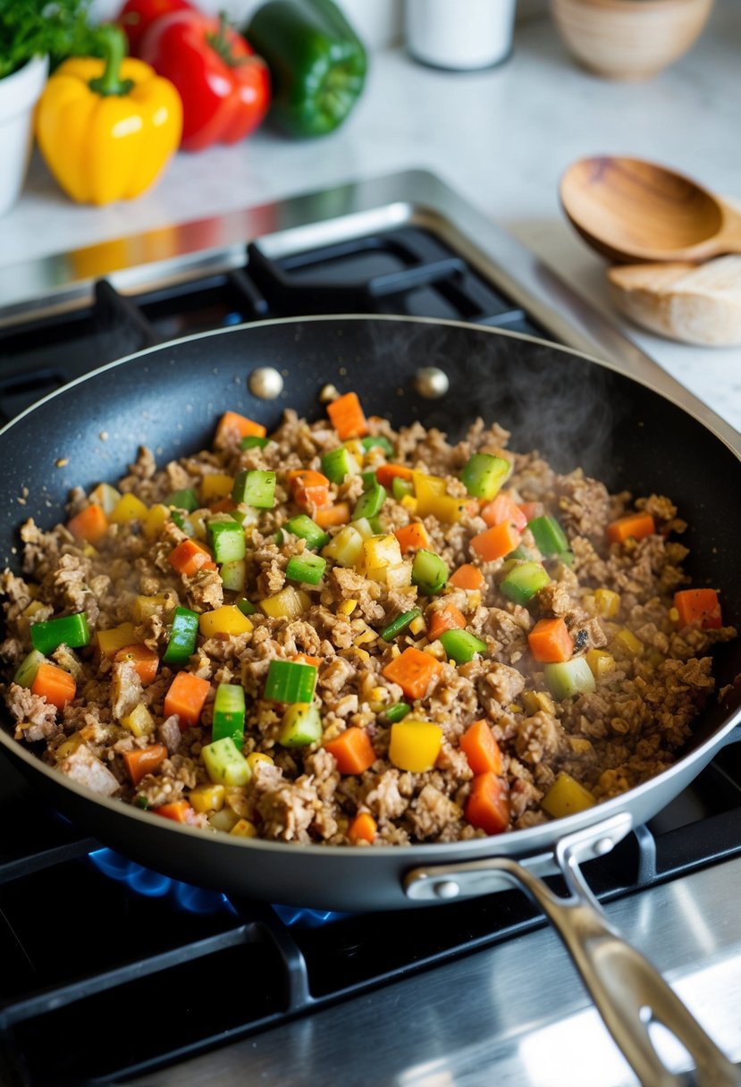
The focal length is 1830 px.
pixel 340,391 range from camera: 89.6 cm
the whole red bell pepper located at 208,76 distance from viewpoint: 102.5 cm
range the whole yellow bell pepper located at 107,124 to the whole red bell pepper located at 208,76: 7.8 cm
the whole yellow bell pepper located at 107,124 depth from viewpoint: 97.8 cm
depth of pixel 616,585: 80.6 cm
direct distance pixel 340,391–pixel 616,585: 17.9 cm
depth to pixel 472,686: 73.5 cm
